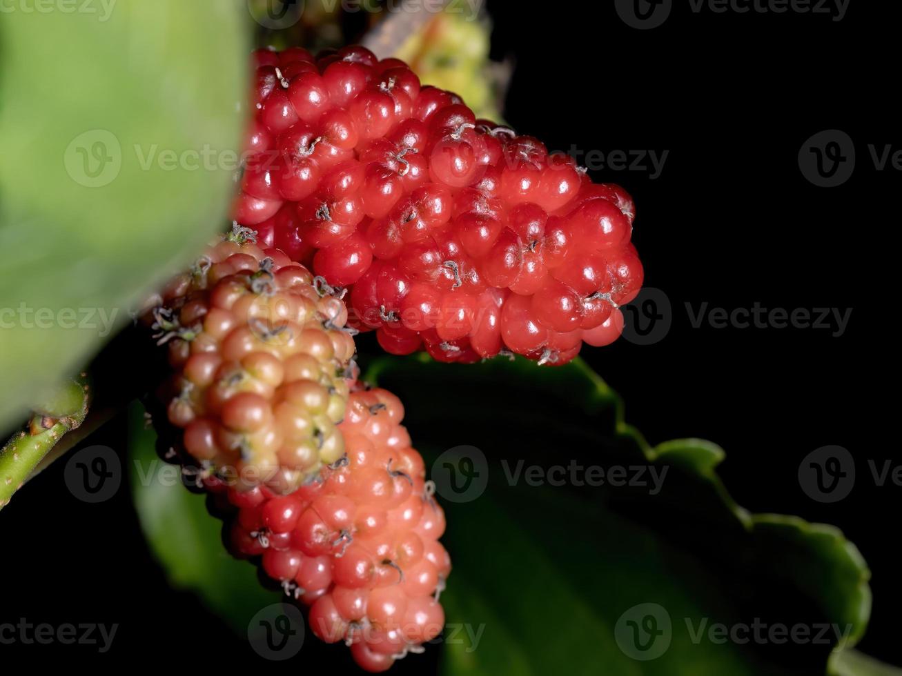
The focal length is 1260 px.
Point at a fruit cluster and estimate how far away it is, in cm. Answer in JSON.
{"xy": [432, 213], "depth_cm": 7.6}
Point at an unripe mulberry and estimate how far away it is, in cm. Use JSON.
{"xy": [255, 365], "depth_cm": 6.8}
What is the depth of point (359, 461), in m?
0.078
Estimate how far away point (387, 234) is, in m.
0.076
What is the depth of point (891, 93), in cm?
10.8
